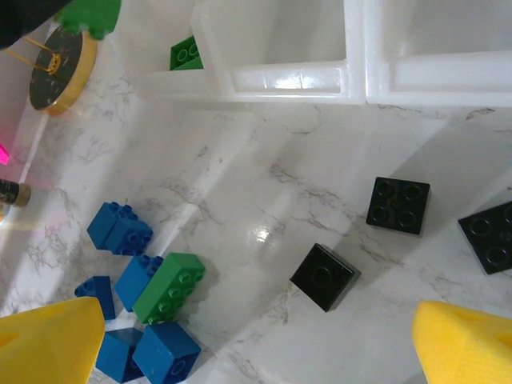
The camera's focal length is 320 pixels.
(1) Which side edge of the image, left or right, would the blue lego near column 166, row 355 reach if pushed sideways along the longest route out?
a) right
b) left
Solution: a
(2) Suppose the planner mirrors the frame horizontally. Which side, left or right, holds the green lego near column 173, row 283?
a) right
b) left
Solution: a
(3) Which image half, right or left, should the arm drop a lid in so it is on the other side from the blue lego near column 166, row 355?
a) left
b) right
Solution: b
